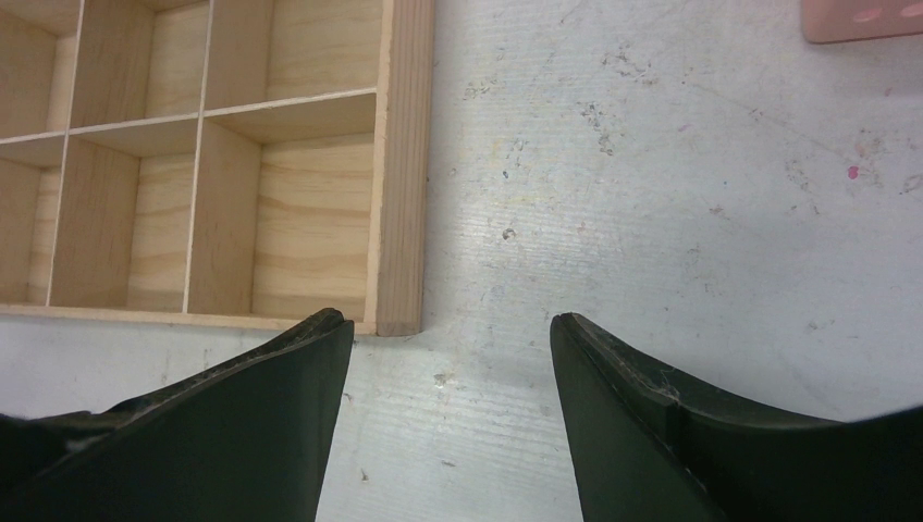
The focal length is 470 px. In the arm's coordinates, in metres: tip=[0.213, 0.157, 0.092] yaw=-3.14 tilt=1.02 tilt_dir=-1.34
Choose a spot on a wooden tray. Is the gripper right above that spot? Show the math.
Wooden tray: at (216, 122)
Where the gripper would land: (515, 315)
Error right in the picture ≈ -0.157 m
Error up in the picture ≈ 0.105 m
Picture right, in the arm's axes = (cos(yaw), sin(yaw)) = (cos(-3.14), sin(-3.14)) = (-1.000, -0.002)
Picture up, in the arm's axes = (-sin(yaw), cos(yaw)) = (0.002, -1.000)
Move = error right * picture right + error up * picture up = -0.157 * (-1.000, -0.002) + 0.105 * (0.002, -1.000) = (0.157, -0.105) m
New position = tip + move = (0.213, 0.157) + (0.157, -0.105) = (0.370, 0.052) m
Length of the move = sqrt(0.157^2 + (-0.105)^2) = 0.189 m
Lined up (within 0.02 m)? 0.189 >= 0.02, so no
